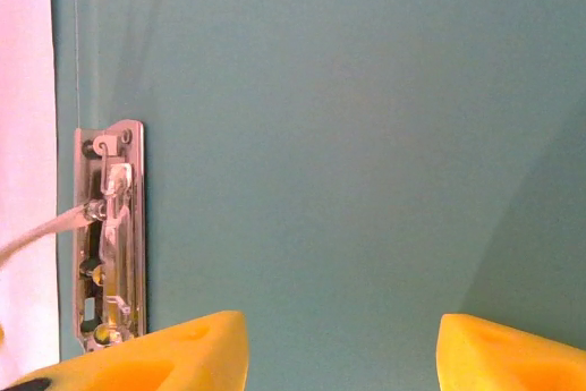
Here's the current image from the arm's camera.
* **the fastener @ (110,232) distance along gripper axis (inches):** 2.5
* **sideways move to the fastener @ (110,232) (inches):** left by 3.3
